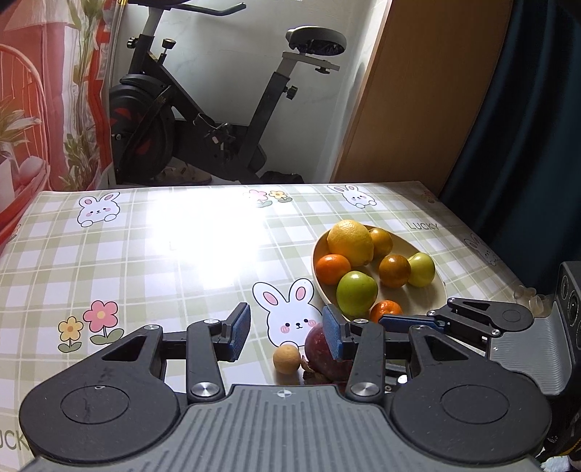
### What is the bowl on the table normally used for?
Holding or serving food.

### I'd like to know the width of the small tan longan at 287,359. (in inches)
approximately 1.0 inches

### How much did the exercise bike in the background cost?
I can't tell the bike's price from this photo.

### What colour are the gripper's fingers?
Black.

